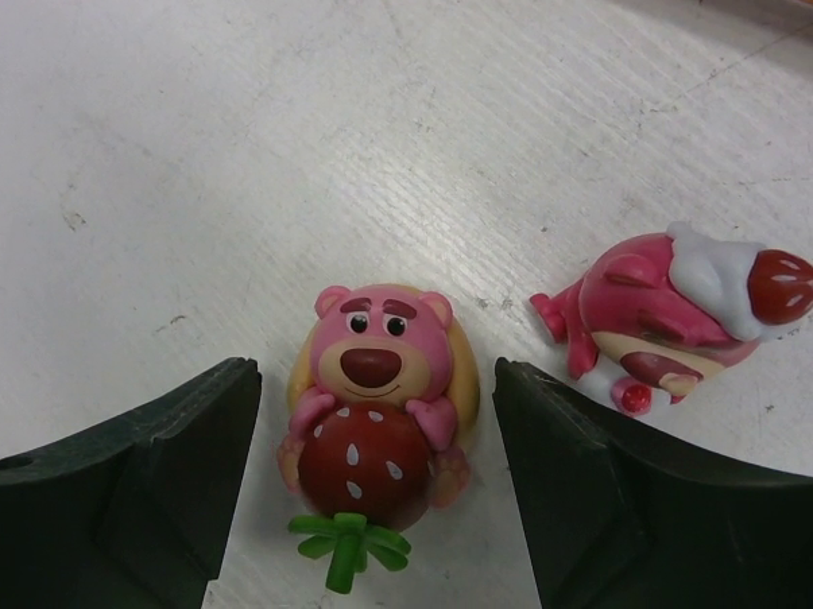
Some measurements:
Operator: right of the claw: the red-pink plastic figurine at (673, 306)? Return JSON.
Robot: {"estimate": true}
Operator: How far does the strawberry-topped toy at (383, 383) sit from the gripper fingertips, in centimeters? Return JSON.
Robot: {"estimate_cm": 2.8}
